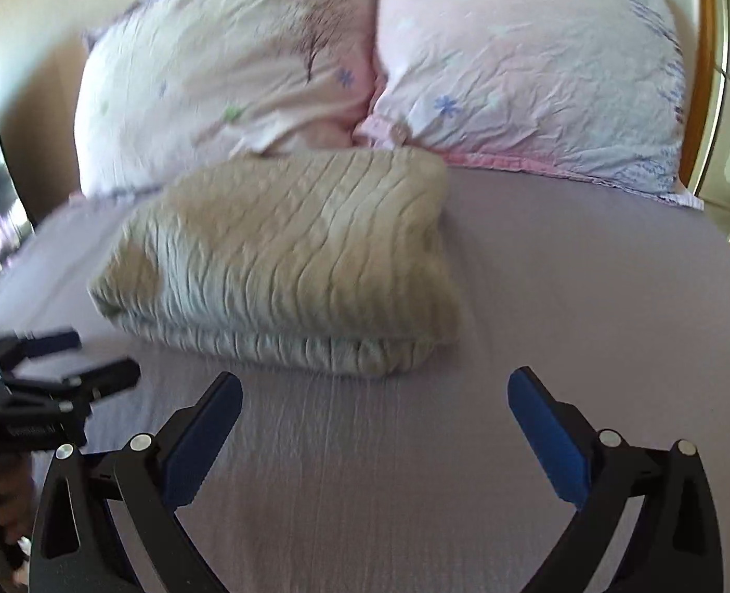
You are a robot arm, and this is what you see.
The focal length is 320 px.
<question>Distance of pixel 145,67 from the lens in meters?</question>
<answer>Looks like 0.262 metres.</answer>
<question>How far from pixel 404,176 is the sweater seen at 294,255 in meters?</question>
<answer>About 0.070 metres.</answer>
